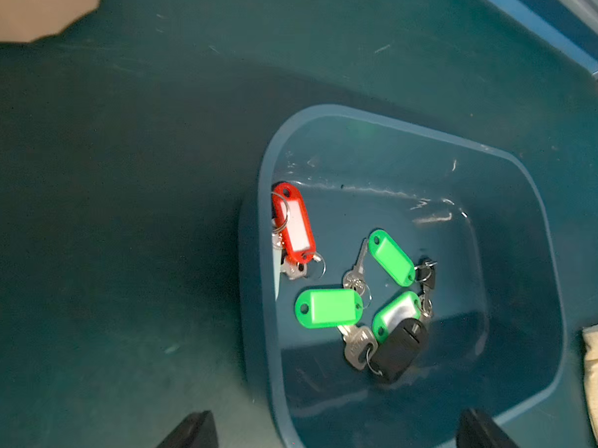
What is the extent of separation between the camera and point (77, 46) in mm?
171

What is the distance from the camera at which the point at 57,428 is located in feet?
0.483

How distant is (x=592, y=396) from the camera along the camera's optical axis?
0.338m

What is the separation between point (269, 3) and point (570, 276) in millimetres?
426

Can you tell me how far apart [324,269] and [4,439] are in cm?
15.2

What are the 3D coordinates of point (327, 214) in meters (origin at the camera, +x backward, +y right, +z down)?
(-0.215, 0.020, -0.005)

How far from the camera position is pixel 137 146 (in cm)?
17.6

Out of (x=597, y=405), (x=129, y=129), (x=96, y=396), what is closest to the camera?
(x=96, y=396)

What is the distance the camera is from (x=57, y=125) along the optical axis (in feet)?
0.535

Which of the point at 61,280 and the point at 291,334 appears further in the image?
the point at 291,334

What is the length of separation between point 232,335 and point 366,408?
0.298 ft

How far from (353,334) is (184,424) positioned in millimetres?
139

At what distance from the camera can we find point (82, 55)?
6.75 inches

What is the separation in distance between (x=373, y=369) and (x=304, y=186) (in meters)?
0.117

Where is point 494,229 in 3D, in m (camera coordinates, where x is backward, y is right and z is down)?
(-0.265, 0.167, 0.005)

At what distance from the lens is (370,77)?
0.843 feet

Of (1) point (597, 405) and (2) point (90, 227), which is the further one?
(1) point (597, 405)

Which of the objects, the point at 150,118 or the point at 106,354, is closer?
the point at 106,354

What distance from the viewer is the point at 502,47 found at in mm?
366

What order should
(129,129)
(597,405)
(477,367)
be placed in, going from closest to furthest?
1. (129,129)
2. (477,367)
3. (597,405)

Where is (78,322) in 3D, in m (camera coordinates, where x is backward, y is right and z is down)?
(-0.156, -0.094, 0.039)

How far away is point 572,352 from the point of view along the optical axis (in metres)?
0.343

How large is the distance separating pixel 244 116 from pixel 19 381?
15.3 cm
